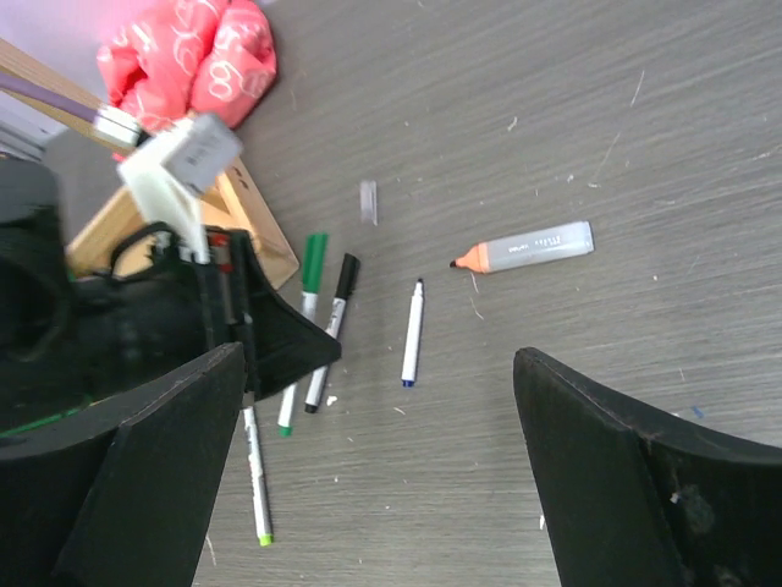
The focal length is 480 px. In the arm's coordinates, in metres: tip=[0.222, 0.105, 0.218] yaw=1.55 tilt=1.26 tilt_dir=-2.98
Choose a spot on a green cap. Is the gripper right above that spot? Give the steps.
Green cap: at (313, 241)
Going straight down, the gripper lands at: (532, 416)
Error right in the picture ≈ -0.184 m
Error up in the picture ≈ 0.168 m
Picture right, in the arm's axes = (cos(yaw), sin(yaw)) = (cos(1.55), sin(1.55)) = (0.021, 1.000)
Picture up, in the arm's axes = (-sin(yaw), cos(yaw)) = (-1.000, 0.021)
Move = error right * picture right + error up * picture up = -0.184 * (0.021, 1.000) + 0.168 * (-1.000, 0.021) = (-0.172, -0.180) m
Target = tip + move = (0.222, 0.105) + (-0.172, -0.180) = (0.050, -0.075) m
Distance to move = sqrt((-0.172)^2 + (-0.180)^2) = 0.249 m
Lined up (within 0.02 m)? 0.249 >= 0.02, so no
